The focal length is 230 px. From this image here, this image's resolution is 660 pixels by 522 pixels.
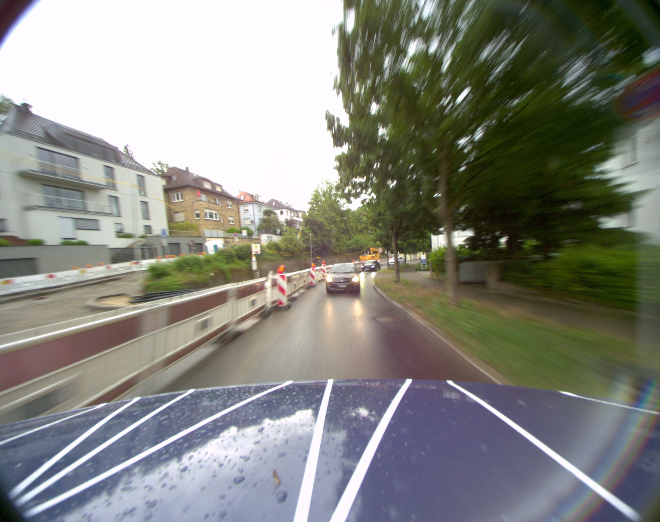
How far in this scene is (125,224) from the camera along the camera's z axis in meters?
26.1

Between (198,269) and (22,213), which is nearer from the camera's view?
(198,269)

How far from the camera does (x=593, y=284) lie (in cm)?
594

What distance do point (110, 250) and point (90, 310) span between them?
1396cm

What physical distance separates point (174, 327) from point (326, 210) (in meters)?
43.5

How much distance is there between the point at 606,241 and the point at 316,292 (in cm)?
1072

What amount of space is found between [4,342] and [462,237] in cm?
2809

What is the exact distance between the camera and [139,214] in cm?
2775

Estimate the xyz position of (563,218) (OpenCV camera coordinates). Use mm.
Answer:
(7133, -1378, 7116)

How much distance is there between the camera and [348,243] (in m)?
49.7

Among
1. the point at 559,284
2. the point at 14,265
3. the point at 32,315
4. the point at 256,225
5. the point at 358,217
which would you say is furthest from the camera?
the point at 358,217

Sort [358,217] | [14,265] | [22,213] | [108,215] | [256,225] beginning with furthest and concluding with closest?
[358,217] > [256,225] > [108,215] > [22,213] > [14,265]

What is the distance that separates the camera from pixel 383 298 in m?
9.64

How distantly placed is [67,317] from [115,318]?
2.24m

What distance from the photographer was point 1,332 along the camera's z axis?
834 centimetres

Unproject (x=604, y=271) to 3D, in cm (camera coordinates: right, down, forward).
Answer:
(655, 19, 556)

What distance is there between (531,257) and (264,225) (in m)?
47.0

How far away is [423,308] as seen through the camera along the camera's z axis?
6.69 metres

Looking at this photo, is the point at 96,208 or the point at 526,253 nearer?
the point at 526,253

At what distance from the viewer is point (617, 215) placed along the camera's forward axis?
687cm

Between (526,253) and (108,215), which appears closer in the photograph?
(526,253)

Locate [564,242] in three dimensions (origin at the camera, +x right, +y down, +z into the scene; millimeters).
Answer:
(6877, -622, 6832)

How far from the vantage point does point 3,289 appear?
14.1 m
